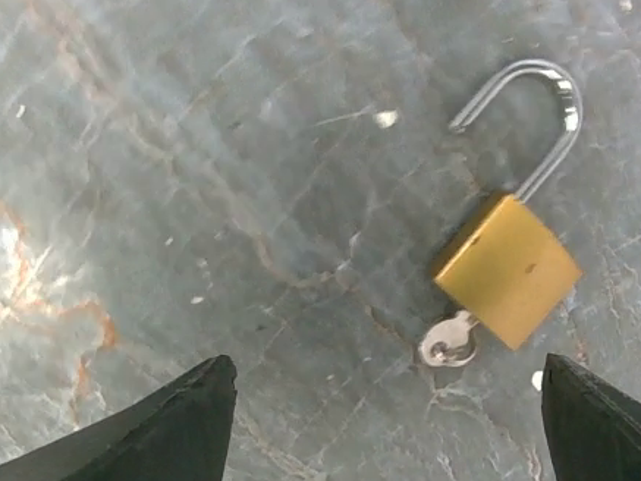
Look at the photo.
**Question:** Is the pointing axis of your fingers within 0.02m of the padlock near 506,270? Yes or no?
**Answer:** no

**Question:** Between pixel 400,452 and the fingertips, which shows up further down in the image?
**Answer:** pixel 400,452

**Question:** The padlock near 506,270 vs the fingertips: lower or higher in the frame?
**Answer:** higher

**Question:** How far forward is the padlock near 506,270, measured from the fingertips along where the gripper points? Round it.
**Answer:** 0.03m

